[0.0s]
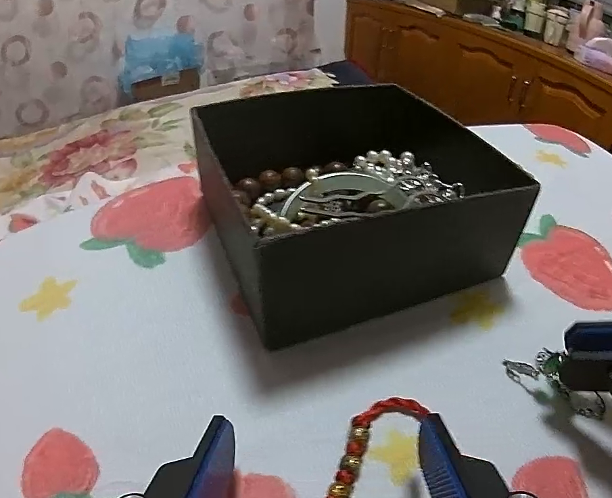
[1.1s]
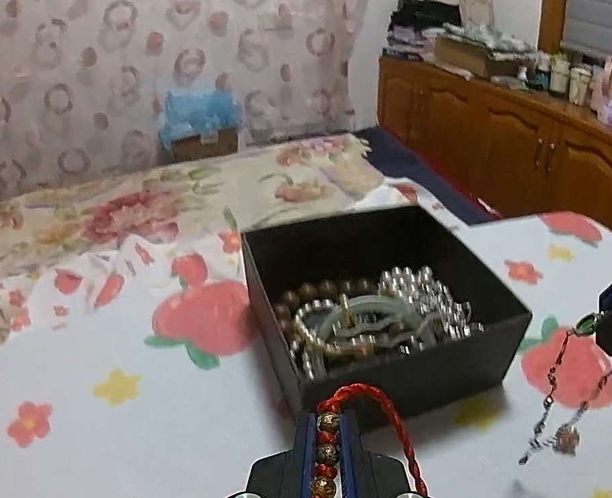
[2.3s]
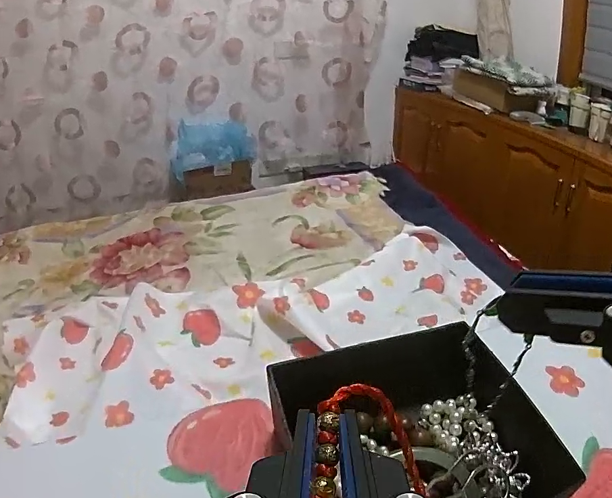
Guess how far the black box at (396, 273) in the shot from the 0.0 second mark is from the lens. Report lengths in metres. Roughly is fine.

approx. 0.16 metres

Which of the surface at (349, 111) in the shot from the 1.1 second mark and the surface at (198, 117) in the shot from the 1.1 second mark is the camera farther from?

the surface at (349, 111) in the shot from the 1.1 second mark

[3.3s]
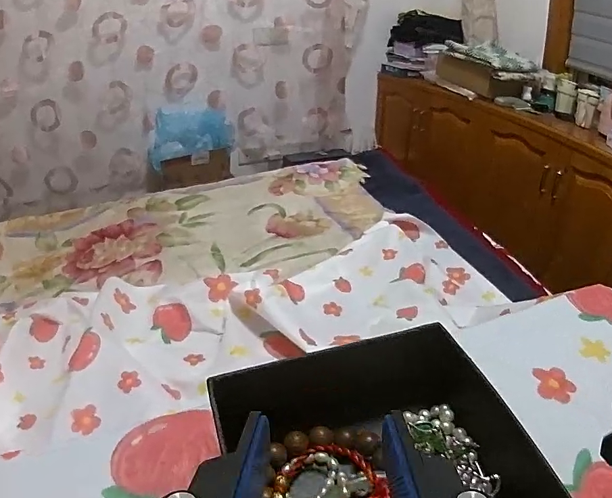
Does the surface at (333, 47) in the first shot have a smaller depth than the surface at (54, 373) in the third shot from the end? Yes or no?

no

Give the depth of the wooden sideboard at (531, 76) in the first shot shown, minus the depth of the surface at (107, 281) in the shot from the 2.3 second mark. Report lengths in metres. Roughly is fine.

0.28 metres

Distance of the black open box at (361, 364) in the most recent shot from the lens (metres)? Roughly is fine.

approx. 0.21 metres

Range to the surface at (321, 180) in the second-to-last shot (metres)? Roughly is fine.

approx. 1.37 metres

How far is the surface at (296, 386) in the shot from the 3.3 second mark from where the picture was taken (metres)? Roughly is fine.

approx. 0.20 metres

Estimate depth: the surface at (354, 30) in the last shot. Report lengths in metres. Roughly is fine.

approx. 1.88 metres

